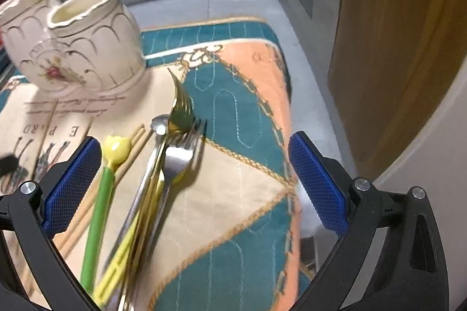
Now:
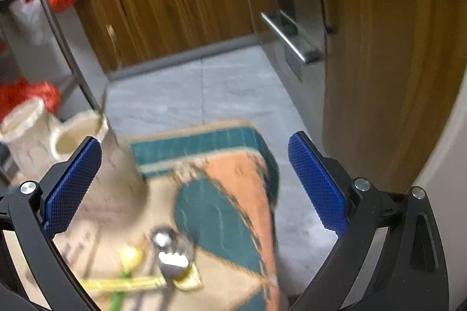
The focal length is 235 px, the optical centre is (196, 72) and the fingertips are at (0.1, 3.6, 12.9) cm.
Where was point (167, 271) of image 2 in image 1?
[168, 166]
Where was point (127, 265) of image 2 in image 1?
[113, 159]
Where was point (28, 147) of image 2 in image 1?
[20, 19]
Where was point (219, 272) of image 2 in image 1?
[233, 171]
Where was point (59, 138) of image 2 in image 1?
[57, 12]
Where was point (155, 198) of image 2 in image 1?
[158, 85]
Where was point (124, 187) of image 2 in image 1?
[125, 67]
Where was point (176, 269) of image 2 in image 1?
[179, 164]
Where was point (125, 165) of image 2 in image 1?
[129, 41]
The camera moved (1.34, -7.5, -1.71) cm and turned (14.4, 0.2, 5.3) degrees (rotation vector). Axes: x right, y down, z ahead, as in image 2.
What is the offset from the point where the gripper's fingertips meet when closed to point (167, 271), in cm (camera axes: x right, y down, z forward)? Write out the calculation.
Match in image 1: (168, 166)
Lens distortion: too large to triangulate
Estimated depth ≈ 15.2 cm
Right of the camera ≈ -2.6 cm
Down from the camera ≈ 18.0 cm
From the fingertips = (right, down, depth) - fingertips = (-2.6, 18.0, 15.2) - (0.1, 3.6, 12.9) = (-2.7, 14.4, 2.3) cm
Between the fingers? no
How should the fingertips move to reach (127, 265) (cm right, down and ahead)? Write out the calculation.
Match in image 1: (113, 159)
Lens distortion: too large to triangulate
Estimated depth ≈ 16.6 cm
Right of the camera ≈ -6.9 cm
Down from the camera ≈ 19.3 cm
From the fingertips = (right, down, depth) - fingertips = (-6.9, 19.3, 16.6) - (0.1, 3.6, 12.9) = (-7.0, 15.7, 3.7) cm
Between the fingers? no
